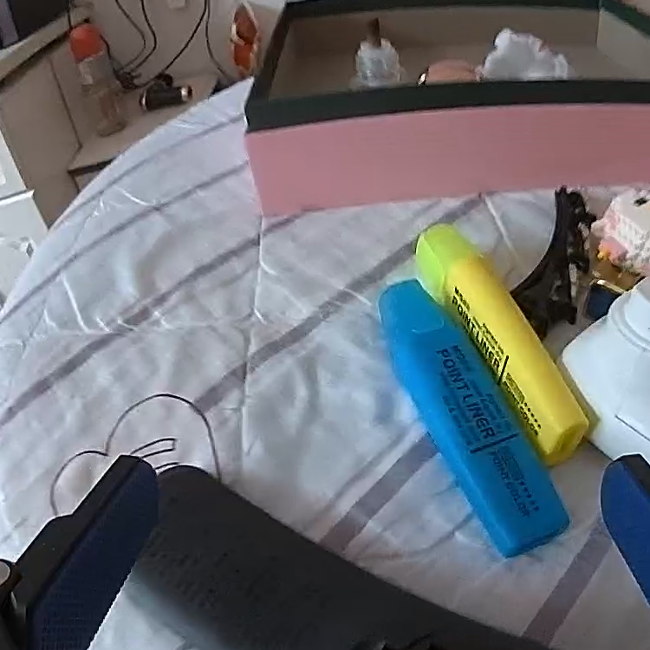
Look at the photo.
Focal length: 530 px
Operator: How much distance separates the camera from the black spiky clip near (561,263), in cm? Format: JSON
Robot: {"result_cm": 19.8}
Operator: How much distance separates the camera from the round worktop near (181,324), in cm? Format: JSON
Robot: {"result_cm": 20.1}
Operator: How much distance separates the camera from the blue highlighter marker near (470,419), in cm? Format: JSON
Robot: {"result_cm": 14.6}
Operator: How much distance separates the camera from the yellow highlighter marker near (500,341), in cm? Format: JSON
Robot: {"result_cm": 15.9}
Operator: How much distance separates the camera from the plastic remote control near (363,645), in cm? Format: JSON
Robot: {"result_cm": 10.2}
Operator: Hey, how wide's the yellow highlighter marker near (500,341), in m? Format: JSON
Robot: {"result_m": 0.018}
